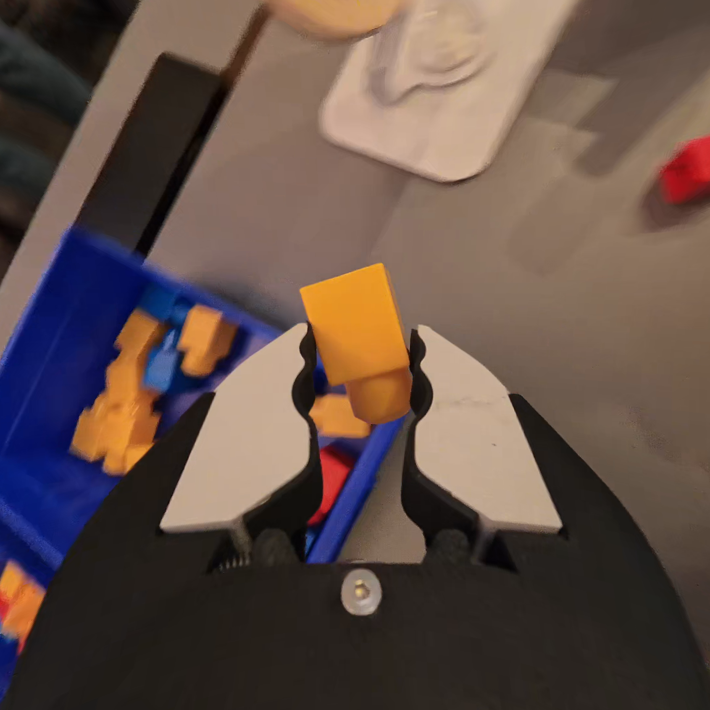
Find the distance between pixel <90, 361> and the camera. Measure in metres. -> It's roughly 0.329 metres from the lens.
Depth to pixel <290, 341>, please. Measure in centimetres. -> It's 11.3 centimetres away.
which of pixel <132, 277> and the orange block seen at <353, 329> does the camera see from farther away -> That's pixel <132, 277>.
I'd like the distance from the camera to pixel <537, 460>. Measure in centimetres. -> The depth is 7.2 centimetres.
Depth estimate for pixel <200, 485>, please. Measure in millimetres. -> Depth: 69 millimetres.
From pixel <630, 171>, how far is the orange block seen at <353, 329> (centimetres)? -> approx 29.6 centimetres
